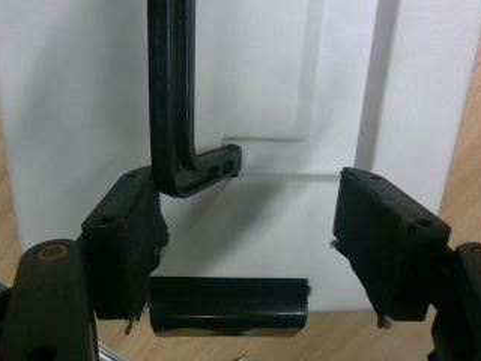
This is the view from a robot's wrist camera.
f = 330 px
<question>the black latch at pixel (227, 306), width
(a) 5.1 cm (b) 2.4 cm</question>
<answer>b</answer>
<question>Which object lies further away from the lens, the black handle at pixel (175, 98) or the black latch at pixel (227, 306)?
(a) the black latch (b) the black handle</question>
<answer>a</answer>
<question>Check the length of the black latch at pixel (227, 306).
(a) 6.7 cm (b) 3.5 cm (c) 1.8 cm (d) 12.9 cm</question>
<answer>a</answer>
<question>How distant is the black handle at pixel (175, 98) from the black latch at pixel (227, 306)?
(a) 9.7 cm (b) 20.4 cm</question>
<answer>a</answer>
